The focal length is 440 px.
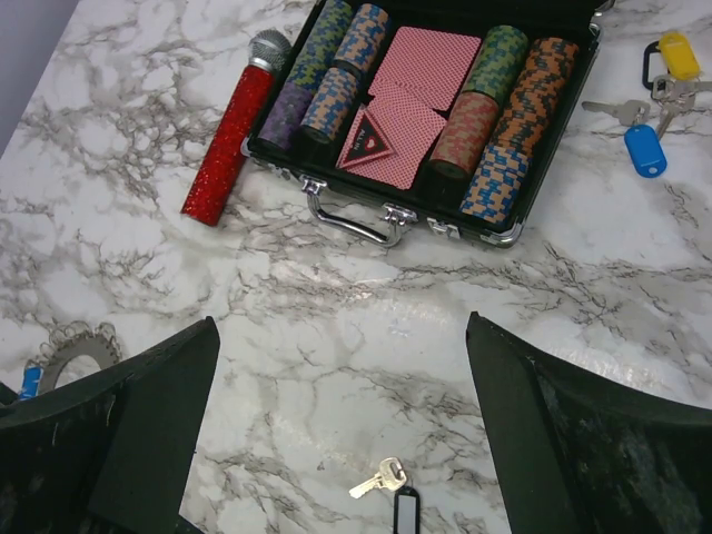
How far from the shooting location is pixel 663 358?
12.67 inches

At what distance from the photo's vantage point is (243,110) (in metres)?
0.48

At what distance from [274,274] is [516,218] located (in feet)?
0.80

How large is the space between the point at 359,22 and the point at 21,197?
563 millimetres

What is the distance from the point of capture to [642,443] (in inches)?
2.29

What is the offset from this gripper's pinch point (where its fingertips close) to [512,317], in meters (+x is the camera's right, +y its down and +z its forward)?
(0.135, 0.021, 0.217)

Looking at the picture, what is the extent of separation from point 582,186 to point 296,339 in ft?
0.97

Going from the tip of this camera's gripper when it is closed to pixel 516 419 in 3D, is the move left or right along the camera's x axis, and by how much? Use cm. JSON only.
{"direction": "right", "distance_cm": 4.4}

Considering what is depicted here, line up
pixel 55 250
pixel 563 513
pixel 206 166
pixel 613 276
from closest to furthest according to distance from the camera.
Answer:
pixel 563 513
pixel 613 276
pixel 206 166
pixel 55 250

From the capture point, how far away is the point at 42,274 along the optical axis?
586 mm

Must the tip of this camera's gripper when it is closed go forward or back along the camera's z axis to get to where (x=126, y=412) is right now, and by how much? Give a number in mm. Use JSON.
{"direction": "back", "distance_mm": 59}

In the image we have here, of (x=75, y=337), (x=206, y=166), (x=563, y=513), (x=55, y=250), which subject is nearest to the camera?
(x=563, y=513)

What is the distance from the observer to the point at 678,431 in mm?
52

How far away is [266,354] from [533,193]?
11.37 inches

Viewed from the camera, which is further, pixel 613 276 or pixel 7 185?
pixel 7 185

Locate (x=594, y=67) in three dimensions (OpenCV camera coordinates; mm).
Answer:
(215, -184, 394)

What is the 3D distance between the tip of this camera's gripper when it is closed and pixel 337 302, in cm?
27.6

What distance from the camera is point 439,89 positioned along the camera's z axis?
0.41 meters

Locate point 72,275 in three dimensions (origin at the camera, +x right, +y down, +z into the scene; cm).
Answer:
(-37.3, 0.8, 56.4)

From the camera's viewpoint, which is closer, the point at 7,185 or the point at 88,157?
the point at 88,157

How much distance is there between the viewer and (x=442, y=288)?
0.39 m

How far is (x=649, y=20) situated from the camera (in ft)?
1.27

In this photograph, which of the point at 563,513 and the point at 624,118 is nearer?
the point at 563,513

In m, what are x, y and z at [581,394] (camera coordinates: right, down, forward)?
(0.041, 0.023, 0.081)

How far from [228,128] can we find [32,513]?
0.47 m

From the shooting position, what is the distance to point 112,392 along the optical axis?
0.09 meters

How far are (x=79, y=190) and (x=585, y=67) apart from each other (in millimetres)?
628
